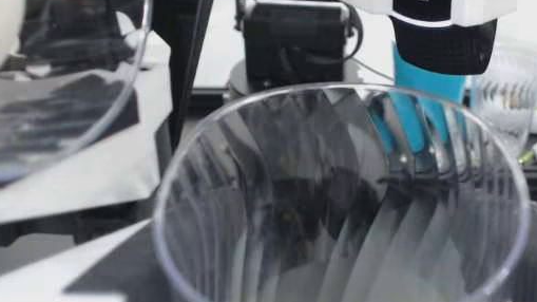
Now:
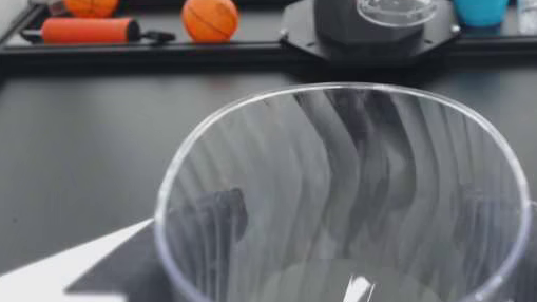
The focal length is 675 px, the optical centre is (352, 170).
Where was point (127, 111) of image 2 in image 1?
out of view
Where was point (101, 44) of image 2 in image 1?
out of view
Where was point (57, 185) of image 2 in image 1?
out of view
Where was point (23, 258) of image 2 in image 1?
out of view
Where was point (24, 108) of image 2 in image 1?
out of view
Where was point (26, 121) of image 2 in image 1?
out of view
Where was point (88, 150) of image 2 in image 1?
out of view
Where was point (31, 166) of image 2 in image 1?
out of view
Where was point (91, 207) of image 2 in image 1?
out of view
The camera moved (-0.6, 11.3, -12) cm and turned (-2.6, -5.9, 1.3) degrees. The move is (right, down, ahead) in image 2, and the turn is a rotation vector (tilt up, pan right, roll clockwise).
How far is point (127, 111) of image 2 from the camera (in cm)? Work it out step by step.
Match in image 1: out of view, so can't triangulate
Depth by eye ≈ 65.0 cm
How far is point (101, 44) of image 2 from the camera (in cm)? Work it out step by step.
Match in image 1: out of view, so can't triangulate
Depth by eye ≈ 74.4 cm
